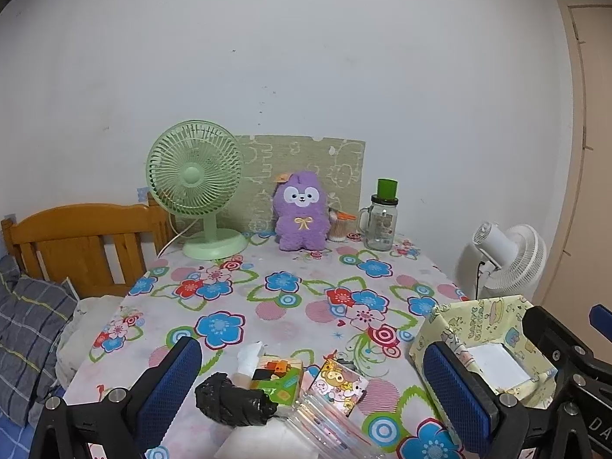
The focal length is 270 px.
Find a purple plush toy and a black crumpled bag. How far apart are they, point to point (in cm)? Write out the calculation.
Purple plush toy: pixel (302, 211), depth ≈ 64.8 cm
Black crumpled bag: pixel (233, 402), depth ≈ 22.4 cm
Offset in the image plane ≈ 26.4 cm
Depth offset = 64.8 - 22.4 = 42.4 cm
Total distance = sqrt(offset in the image plane^2 + depth offset^2) = sqrt(26.4^2 + 42.4^2) = 49.9 cm
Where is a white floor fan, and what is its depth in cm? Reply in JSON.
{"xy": [504, 259], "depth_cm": 70.9}
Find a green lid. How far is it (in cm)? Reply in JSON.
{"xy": [386, 189], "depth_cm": 63.3}
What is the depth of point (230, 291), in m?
0.487
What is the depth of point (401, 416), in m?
0.264
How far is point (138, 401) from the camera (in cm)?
6.2
